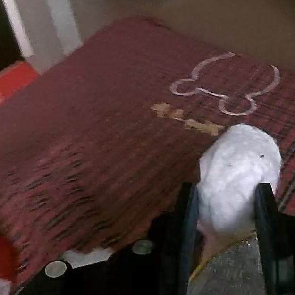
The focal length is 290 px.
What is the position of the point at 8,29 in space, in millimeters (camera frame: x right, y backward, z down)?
(-1087, -1863, -807)

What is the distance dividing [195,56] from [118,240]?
0.262m

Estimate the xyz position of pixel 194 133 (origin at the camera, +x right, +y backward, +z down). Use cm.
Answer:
(4.4, -26.7, -1.3)

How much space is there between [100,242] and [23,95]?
30.7cm

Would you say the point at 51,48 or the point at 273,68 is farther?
the point at 51,48

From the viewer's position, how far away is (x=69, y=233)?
8.81 inches

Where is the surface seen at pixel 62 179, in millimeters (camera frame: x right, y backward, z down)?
(-83, -271, 31)

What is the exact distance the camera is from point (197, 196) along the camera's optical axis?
0.119 metres

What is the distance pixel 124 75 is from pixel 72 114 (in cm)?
8.8

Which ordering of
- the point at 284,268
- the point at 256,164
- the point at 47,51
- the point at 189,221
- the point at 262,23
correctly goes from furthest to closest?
the point at 47,51
the point at 262,23
the point at 256,164
the point at 189,221
the point at 284,268

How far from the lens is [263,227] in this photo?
8.9 centimetres

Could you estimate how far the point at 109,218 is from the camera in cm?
22.4

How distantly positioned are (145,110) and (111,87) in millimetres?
80

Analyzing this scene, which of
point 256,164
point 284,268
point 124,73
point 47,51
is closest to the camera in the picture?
point 284,268

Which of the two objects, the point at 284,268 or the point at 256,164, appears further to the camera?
the point at 256,164

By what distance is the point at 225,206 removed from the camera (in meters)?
0.114

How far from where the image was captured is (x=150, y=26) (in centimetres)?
44.1

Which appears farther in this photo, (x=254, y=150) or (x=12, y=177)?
(x=12, y=177)

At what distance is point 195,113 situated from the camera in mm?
287

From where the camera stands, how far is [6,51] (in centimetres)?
193.4

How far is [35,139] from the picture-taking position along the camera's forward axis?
33.2cm

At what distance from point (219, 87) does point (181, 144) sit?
92 millimetres

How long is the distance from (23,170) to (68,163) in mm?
60
